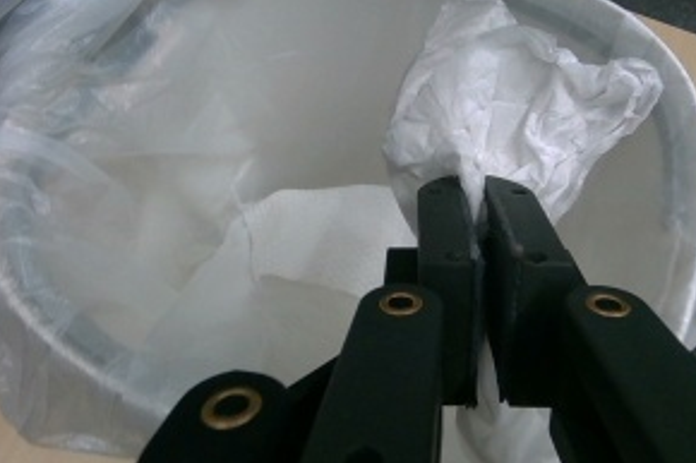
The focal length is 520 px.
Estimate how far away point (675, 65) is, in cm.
18.1
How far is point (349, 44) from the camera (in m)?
0.240
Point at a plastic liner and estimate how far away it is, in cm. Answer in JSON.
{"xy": [162, 214], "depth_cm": 21.9}
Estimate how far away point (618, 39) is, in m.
0.193
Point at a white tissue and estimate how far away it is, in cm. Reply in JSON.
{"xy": [514, 113], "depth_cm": 13.6}
